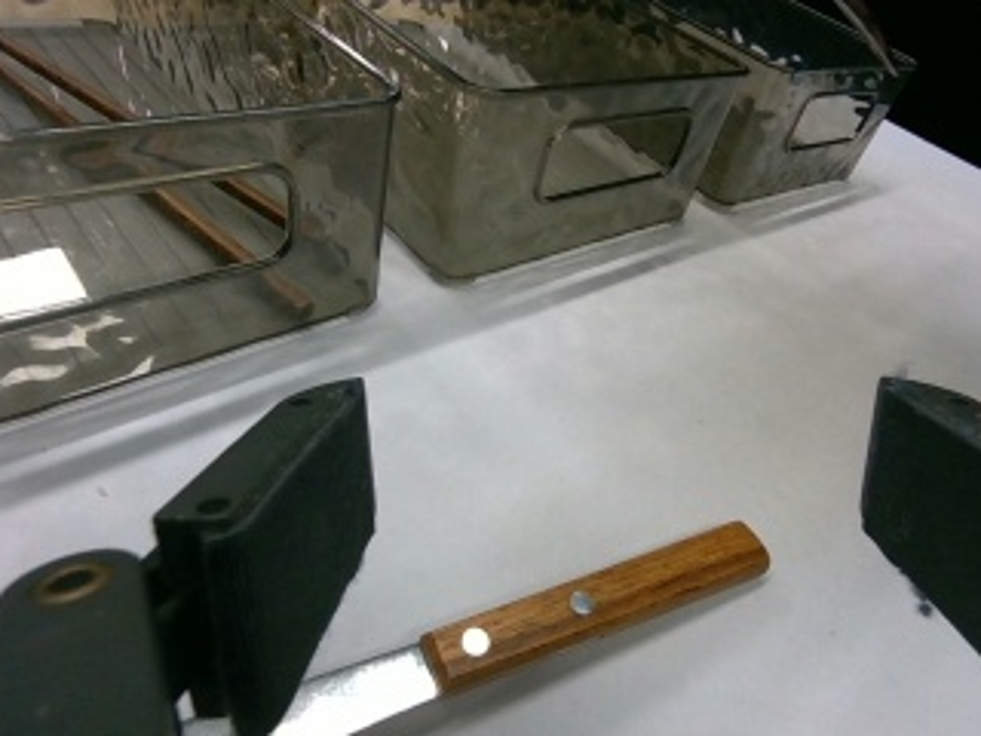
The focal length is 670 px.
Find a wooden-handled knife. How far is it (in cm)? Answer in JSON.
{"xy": [473, 651], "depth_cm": 14.0}
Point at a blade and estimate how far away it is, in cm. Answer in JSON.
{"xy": [369, 691], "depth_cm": 13.2}
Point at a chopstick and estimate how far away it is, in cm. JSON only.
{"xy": [200, 222], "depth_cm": 23.0}
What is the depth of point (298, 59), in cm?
21.9
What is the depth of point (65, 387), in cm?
17.0
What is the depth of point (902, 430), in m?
0.084
